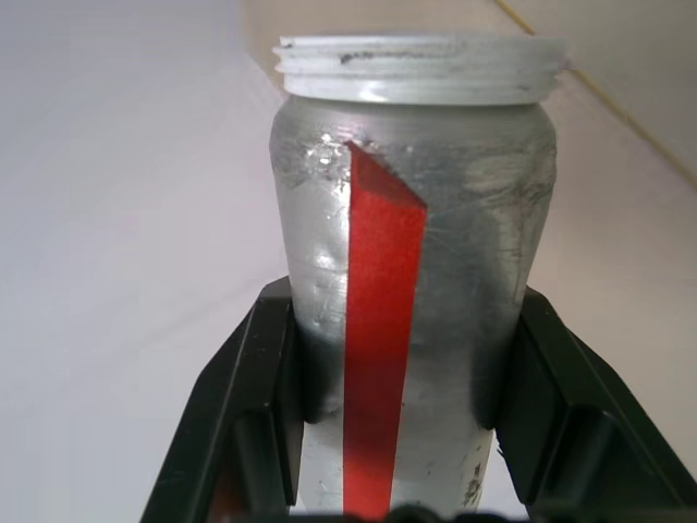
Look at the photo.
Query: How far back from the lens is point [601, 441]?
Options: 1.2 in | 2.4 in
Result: 2.4 in
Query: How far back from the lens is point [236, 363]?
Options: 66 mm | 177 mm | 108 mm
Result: 66 mm
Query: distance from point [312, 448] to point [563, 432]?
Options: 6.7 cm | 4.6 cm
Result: 4.6 cm
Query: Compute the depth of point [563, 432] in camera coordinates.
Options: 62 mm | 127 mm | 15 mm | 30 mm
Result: 62 mm
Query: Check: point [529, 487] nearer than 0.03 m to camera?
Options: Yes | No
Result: No
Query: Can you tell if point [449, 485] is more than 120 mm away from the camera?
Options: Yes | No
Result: No
